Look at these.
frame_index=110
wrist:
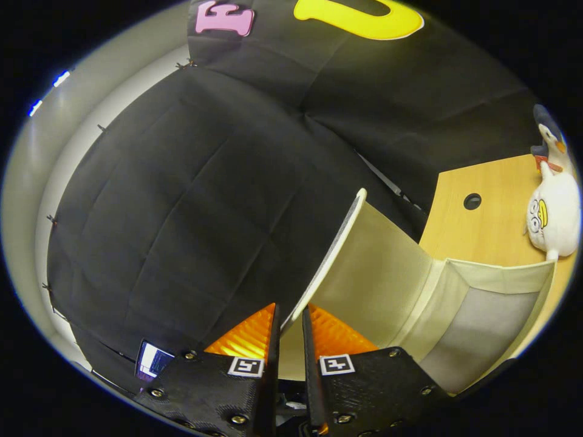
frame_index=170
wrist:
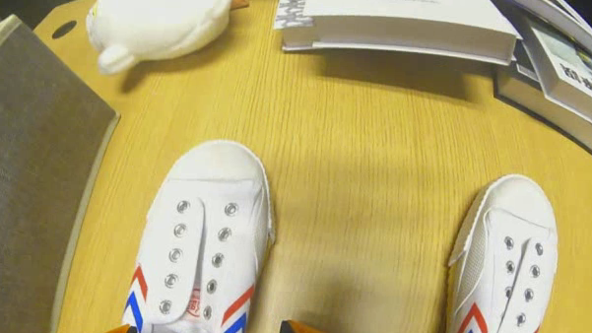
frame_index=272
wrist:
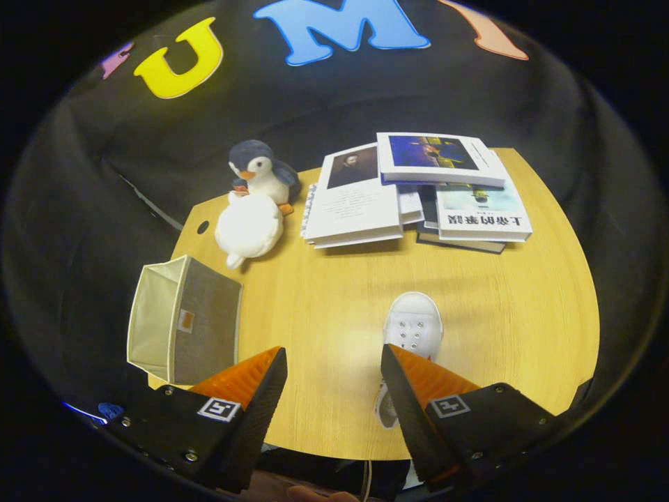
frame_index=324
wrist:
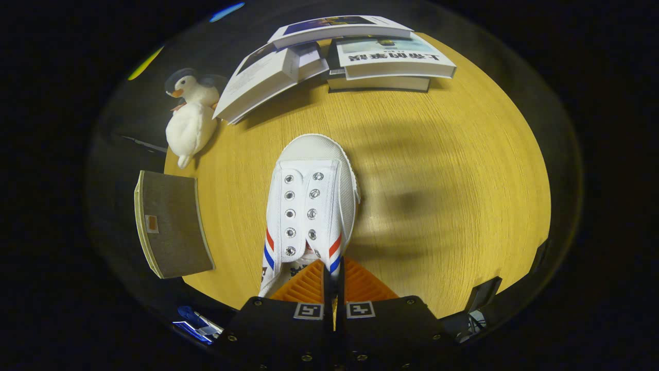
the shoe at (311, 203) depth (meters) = 0.131
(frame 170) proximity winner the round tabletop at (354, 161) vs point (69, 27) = round tabletop at (354, 161)
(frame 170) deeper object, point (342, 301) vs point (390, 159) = point (390, 159)
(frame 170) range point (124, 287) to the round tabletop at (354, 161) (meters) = 0.220
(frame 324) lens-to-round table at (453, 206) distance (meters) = 0.172
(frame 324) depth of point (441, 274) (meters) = 0.169
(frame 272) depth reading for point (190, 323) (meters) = 0.311
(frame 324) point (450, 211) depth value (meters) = 0.173
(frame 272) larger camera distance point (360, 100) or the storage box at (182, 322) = point (360, 100)
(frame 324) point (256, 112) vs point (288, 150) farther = point (256, 112)
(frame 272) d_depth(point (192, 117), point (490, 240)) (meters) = 0.175
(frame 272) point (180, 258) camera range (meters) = 0.346
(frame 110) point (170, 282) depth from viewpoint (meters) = 0.682
